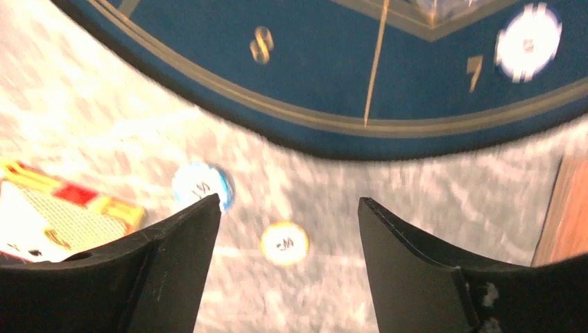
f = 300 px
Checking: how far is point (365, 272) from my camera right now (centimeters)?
26.7
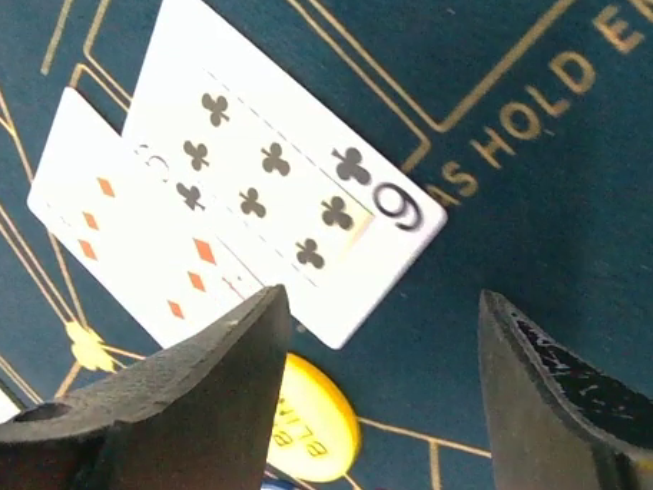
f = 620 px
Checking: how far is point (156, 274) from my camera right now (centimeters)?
21.3
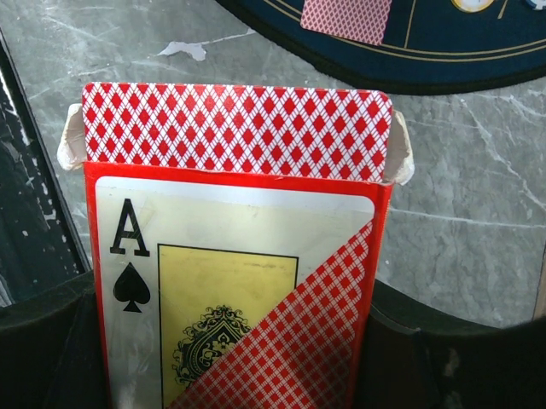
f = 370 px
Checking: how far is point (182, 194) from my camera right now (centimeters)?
7.7
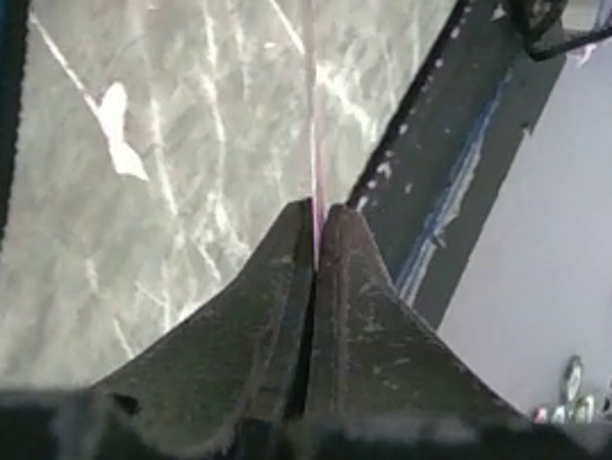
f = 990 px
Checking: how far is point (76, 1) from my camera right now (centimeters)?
26.1
